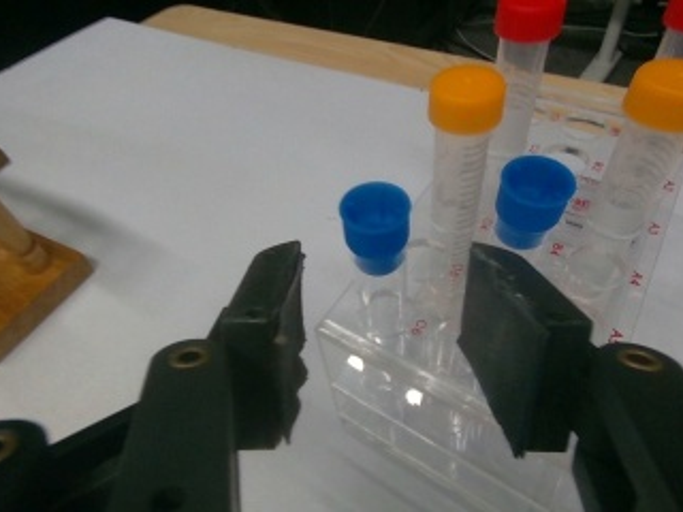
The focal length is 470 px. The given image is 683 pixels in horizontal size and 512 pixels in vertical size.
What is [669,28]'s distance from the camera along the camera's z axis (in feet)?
0.486

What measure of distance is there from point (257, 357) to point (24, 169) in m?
0.358

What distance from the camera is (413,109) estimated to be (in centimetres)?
33.7

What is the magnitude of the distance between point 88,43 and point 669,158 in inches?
21.21

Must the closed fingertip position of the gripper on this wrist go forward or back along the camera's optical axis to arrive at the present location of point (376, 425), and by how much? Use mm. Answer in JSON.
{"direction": "forward", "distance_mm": 62}

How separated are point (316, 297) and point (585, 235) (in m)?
0.128

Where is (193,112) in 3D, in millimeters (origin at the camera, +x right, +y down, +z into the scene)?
(-118, -115, 369)

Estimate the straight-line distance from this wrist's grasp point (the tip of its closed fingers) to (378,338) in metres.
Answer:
0.031

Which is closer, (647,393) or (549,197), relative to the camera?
(647,393)

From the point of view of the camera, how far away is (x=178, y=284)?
0.252 metres

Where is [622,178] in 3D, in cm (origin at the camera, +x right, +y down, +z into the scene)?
(8.6, -2.4, 14.1)

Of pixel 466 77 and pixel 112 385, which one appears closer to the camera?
pixel 466 77

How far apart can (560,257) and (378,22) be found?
4.838ft

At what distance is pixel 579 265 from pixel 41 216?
0.316 meters

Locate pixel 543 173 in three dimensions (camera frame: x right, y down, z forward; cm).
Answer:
(4.6, -1.9, 10.7)

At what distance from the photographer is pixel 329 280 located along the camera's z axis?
0.243 meters

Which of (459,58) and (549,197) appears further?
(459,58)

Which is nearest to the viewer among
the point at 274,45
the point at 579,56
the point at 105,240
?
the point at 105,240

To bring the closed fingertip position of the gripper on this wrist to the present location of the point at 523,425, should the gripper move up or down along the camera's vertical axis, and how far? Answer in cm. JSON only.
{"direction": "down", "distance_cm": 2.1}

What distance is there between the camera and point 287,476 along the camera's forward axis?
181 millimetres

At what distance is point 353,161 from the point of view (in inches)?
12.06

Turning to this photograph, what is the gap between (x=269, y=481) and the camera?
0.181 metres

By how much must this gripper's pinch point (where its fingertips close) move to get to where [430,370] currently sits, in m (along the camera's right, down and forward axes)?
(0.016, 0.025, 0.016)

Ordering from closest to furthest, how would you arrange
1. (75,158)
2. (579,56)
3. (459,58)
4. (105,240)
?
(105,240), (75,158), (459,58), (579,56)

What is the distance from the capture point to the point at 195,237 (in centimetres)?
27.4

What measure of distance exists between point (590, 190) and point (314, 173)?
174mm

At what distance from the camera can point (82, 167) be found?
1.099 ft
